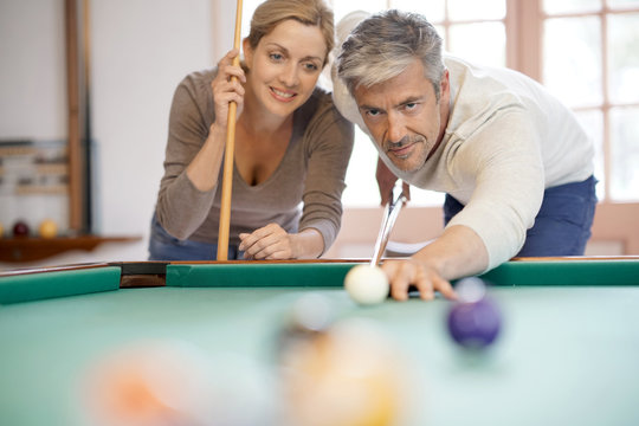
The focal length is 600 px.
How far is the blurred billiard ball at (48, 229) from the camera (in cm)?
400.4
